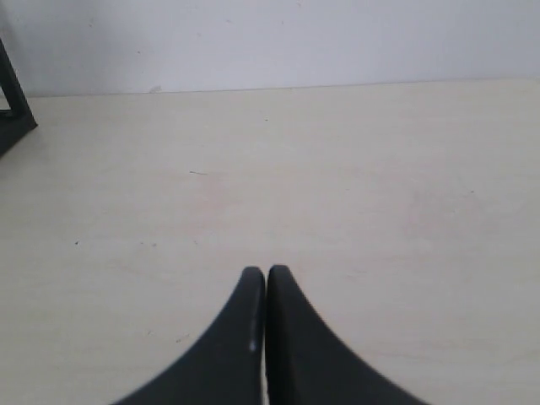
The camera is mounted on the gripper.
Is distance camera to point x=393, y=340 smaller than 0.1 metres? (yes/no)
No.
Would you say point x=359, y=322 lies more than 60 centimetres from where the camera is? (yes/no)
No.
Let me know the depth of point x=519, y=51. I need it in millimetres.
I'd say 610 millimetres.
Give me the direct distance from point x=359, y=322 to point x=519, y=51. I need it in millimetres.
Just about 517 millimetres.
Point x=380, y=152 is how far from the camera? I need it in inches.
19.5 inches.
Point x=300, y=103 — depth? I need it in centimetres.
The camera is 62.0 centimetres from point x=300, y=103.
